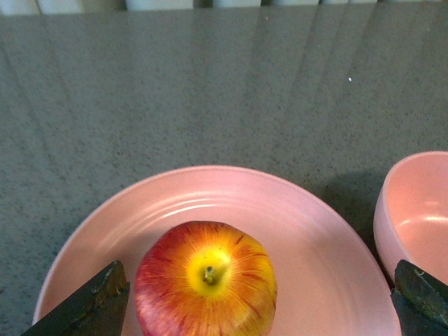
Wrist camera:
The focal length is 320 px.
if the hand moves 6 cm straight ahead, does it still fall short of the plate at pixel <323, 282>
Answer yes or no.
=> Yes
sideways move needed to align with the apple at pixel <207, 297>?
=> Left by 1.7 cm
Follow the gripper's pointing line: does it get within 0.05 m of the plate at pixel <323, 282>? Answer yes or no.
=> No
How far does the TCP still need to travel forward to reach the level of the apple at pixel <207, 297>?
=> 1.8 cm
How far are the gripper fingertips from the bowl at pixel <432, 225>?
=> 22.0 cm
